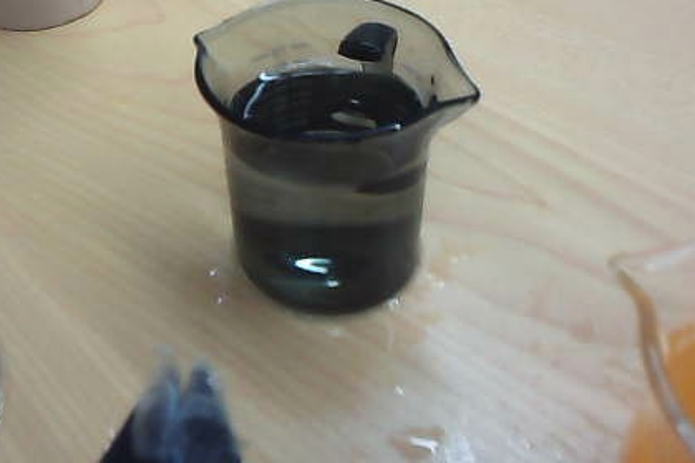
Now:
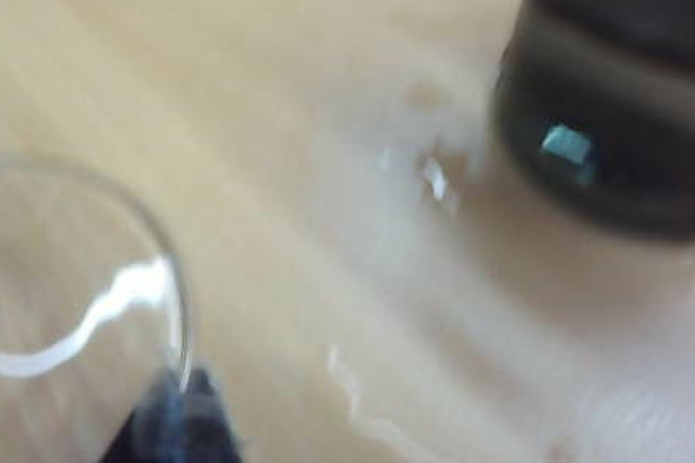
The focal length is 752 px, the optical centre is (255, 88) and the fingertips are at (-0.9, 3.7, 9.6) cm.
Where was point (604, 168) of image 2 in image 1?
[304, 277]
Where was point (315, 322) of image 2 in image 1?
[110, 407]
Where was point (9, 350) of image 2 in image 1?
out of view
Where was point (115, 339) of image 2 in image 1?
out of view
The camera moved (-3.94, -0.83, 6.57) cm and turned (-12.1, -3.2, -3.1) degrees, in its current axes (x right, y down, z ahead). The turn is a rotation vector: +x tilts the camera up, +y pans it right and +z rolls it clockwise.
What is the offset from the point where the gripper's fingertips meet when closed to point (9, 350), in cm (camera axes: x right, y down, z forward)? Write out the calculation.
Match in image 1: out of view, so can't triangulate
Depth ≈ 11.8 cm
Right of the camera = (x − centre x) × depth ÷ focal length = (9 − 255) × 11.8 ÷ 752 = -3.9 cm
Down from the camera = (y − centre y) × depth ÷ focal length = (350 − 88) × 11.8 ÷ 752 = 4.1 cm
Offset = (right, down, depth) − fingertips = (-3.9, 4.1, 11.8) − (-0.9, 3.7, 9.6) = (-3.0, 0.4, 2.2) cm
Would closing now pinch that exact spot? no
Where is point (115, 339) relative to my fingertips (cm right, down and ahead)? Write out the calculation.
Match in image 1: out of view, so can't triangulate
Depth ≈ 11.9 cm
Right of the camera = (x − centre x) × depth ÷ focal length = (115 − 255) × 11.9 ÷ 752 = -2.2 cm
Down from the camera = (y − centre y) × depth ÷ focal length = (339 − 88) × 11.9 ÷ 752 = 4.0 cm
Offset = (right, down, depth) − fingertips = (-2.2, 4.0, 11.9) − (-0.9, 3.7, 9.6) = (-1.3, 0.3, 2.3) cm
Would closing now pinch that exact spot? no
